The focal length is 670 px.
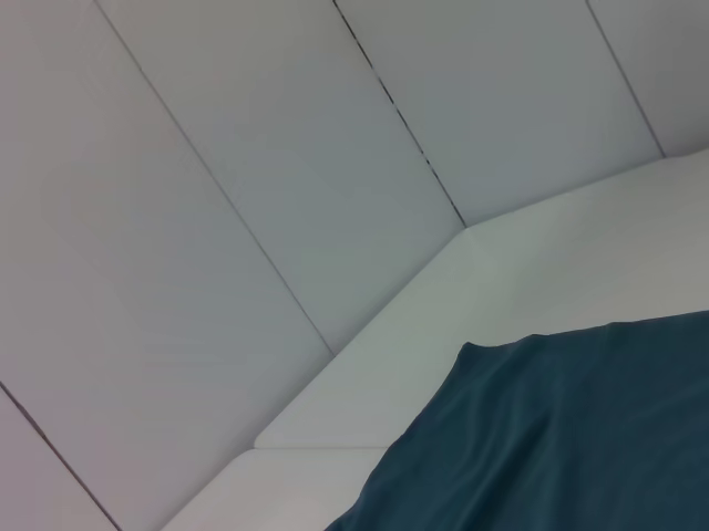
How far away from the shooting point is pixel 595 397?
0.54 m

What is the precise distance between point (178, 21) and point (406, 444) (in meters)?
0.68

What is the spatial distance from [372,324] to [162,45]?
0.51 meters

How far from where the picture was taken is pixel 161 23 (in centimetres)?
94.3

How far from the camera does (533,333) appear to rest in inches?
27.96

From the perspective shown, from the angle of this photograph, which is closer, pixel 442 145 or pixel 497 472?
pixel 497 472

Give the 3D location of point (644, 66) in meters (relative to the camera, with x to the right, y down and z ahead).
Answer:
(0.380, -0.271, 0.910)

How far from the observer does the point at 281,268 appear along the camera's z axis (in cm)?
101.6

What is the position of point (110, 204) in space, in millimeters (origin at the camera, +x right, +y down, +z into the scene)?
(-324, -83, 873)

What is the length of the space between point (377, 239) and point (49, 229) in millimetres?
513

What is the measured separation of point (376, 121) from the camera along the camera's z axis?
1175 millimetres

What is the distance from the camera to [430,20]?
107.8 centimetres

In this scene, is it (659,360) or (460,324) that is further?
(460,324)

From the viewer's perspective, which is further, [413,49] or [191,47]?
[413,49]

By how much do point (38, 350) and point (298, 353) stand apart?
0.36 meters

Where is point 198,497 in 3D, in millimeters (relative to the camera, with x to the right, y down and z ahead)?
(-204, 288, 850)

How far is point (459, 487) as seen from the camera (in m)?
0.53

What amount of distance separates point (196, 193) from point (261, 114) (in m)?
0.17

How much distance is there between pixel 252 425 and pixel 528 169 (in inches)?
23.64

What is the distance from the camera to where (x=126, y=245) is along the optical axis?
2.880ft

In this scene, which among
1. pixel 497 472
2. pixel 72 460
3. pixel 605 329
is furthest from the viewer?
pixel 72 460

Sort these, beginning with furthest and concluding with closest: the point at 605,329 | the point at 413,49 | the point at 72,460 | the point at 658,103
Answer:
the point at 413,49 → the point at 658,103 → the point at 72,460 → the point at 605,329

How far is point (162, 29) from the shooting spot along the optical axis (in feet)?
3.10
